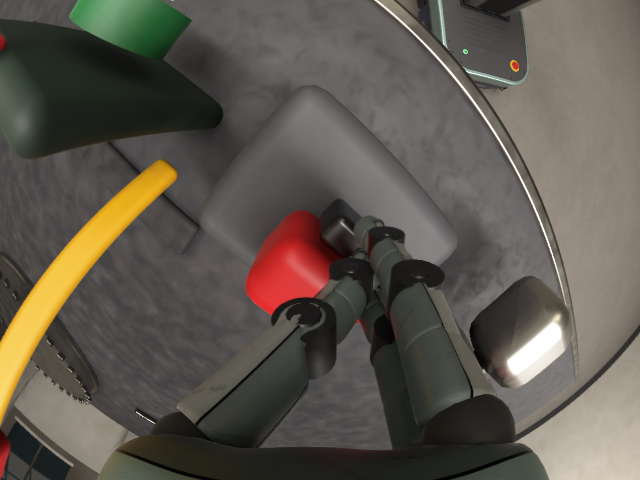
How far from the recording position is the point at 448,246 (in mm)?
204

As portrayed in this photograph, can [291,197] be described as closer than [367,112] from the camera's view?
Yes

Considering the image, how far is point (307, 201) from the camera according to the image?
0.625 feet

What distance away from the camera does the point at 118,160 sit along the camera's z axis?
266mm

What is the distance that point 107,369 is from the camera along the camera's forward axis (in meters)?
0.524

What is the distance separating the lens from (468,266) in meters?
0.337

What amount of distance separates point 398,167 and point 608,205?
2329mm

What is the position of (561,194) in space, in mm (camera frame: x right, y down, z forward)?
(1479, -279, 1060)

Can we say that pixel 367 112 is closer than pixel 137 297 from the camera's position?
Yes

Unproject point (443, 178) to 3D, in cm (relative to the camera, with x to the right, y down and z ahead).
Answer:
(15.2, -7.6, 28.6)

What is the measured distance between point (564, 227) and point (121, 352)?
7.386 ft

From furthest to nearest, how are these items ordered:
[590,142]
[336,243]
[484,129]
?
[590,142]
[484,129]
[336,243]

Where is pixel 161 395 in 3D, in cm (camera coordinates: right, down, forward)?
(-45.2, 44.4, 54.0)

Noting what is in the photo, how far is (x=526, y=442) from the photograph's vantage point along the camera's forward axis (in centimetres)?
275.9

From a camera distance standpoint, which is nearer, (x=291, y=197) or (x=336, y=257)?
(x=336, y=257)

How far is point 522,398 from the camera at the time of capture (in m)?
0.550

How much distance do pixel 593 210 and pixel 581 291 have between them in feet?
2.602

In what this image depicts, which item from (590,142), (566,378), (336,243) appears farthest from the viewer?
(590,142)

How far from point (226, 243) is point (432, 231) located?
173mm

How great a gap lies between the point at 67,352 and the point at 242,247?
0.813m

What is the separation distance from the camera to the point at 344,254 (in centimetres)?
15.0

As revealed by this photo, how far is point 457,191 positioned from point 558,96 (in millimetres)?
1474

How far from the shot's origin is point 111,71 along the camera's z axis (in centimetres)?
10.9
